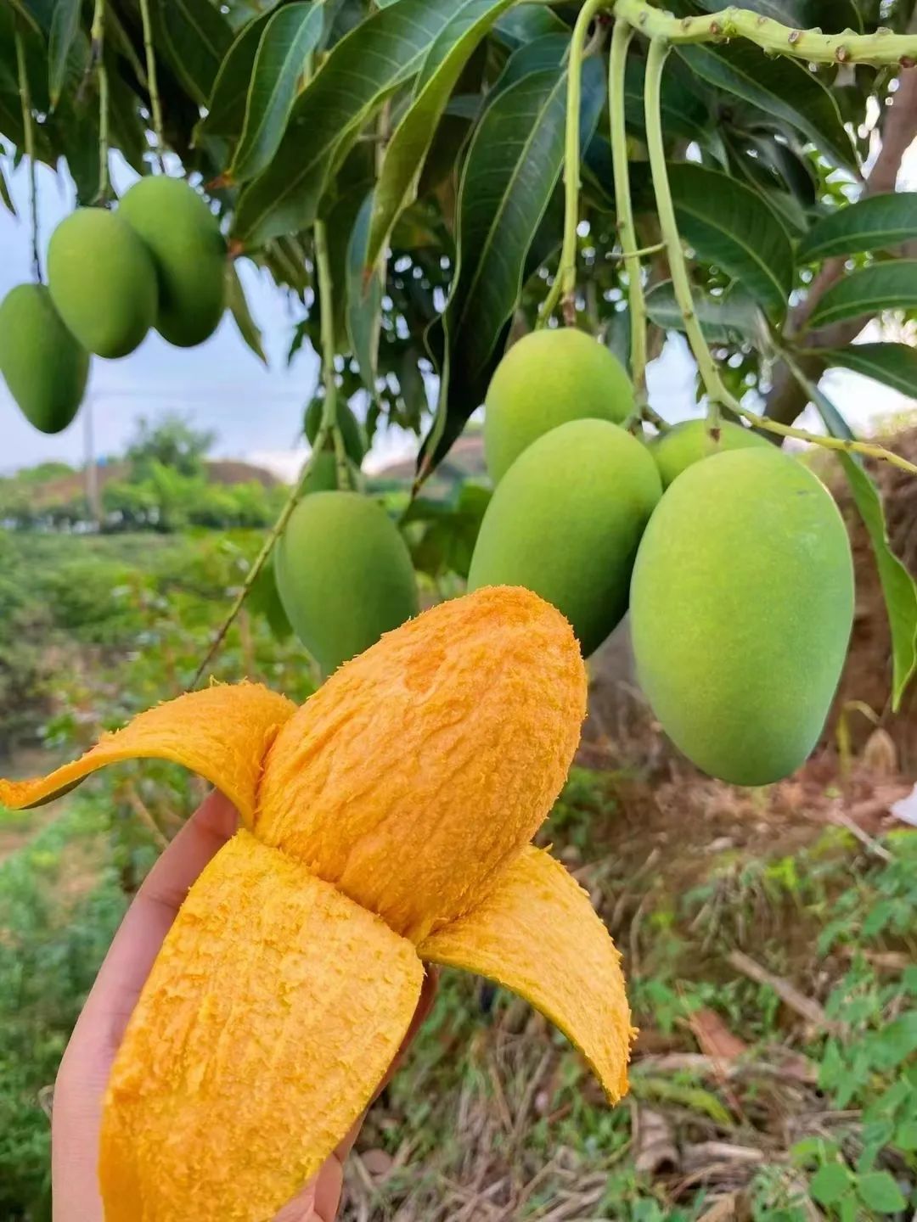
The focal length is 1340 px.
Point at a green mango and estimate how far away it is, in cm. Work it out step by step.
Pixel: (744, 613)
Endpoints: (739, 783), (749, 451)
Size in pixels = √((749 − 739)² + (783 − 451)²) = 332 px
Actual size ≈ 10.8 cm
Distance from the camera = focal length × actual size ÷ size in pixels = 1340 × 10.8 ÷ 332 = 43.6 cm
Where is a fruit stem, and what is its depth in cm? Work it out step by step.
Pixel: (672, 229)
Endpoints: (650, 42), (717, 438)
Size in pixels = √((717 − 650)² + (438 − 42)²) = 402 px
Actual size ≈ 14.2 cm
Distance from the camera = focal length × actual size ÷ size in pixels = 1340 × 14.2 ÷ 402 = 47.3 cm
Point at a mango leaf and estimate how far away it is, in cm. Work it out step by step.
Pixel: (502, 235)
Endpoints: (424, 473), (549, 70)
Size in pixels = √((549 − 424)² + (473 − 70)²) = 422 px
Actual size ≈ 18.2 cm
Distance from the camera = focal length × actual size ÷ size in pixels = 1340 × 18.2 ÷ 422 = 57.8 cm
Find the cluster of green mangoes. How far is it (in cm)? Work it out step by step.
Pixel: (670, 556)
Endpoints: (502, 361), (824, 721)
Size in pixels = √((824 − 502)² + (721 − 361)²) = 483 px
Actual size ≈ 16.1 cm
Distance from the camera = focal length × actual size ÷ size in pixels = 1340 × 16.1 ÷ 483 = 44.7 cm
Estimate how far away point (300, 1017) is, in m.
0.369
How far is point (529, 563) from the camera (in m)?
0.459
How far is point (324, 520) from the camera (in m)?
0.597
